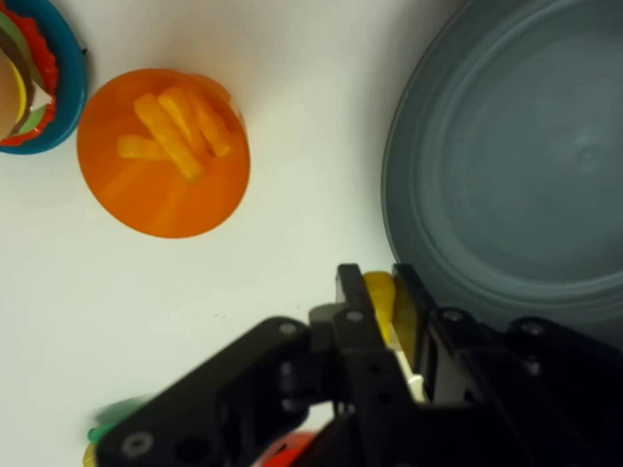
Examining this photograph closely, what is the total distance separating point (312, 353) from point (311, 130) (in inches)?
7.56

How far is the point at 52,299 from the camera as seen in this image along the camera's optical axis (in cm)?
33.9

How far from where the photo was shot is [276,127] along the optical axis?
28.7 cm

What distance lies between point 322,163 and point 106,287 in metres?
0.179

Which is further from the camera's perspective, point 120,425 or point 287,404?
point 287,404

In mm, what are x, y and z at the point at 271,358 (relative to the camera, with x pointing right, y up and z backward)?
(-9, -28, -108)

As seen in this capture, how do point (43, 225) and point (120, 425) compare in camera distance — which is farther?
point (43, 225)

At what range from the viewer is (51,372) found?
0.371m

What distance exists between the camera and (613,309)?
0.326 m

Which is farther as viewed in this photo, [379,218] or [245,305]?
[245,305]

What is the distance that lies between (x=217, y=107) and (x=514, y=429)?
0.204 m

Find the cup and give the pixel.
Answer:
[128, 201]

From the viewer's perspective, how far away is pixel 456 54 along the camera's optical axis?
0.834 ft

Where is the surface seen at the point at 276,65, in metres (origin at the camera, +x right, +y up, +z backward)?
(-0.020, 0.095, -0.270)

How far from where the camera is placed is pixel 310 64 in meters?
0.270

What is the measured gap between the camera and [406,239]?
298mm

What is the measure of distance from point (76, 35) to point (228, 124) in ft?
0.341

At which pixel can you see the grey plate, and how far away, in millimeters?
(543,155), 296 millimeters

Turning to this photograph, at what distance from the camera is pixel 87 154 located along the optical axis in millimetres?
217
